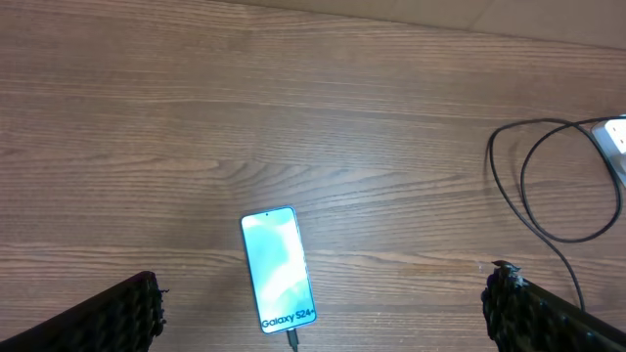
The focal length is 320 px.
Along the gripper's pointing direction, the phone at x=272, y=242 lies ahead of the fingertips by 27.7 cm.
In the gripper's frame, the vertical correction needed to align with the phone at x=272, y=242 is 19.9 cm down.
